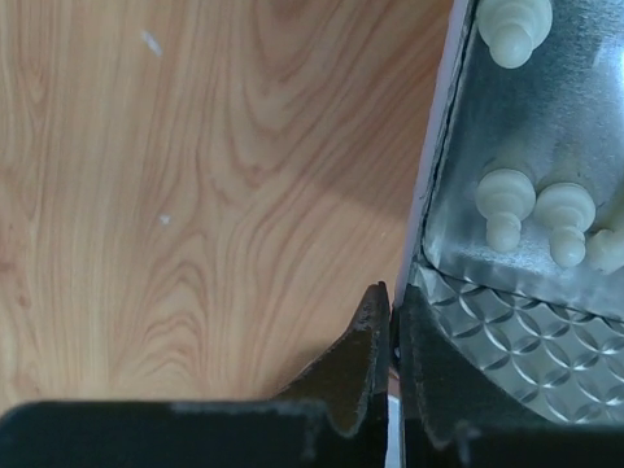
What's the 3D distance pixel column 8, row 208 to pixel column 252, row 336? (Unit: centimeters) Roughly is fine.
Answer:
10 centimeters
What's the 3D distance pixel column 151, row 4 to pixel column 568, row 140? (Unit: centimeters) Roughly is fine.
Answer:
11 centimeters
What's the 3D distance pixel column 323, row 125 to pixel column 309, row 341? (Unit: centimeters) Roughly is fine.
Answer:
10 centimeters
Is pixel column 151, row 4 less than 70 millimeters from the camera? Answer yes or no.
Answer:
no
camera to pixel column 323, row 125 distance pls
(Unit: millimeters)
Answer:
160 millimeters
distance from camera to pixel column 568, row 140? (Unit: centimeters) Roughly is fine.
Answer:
14 centimeters
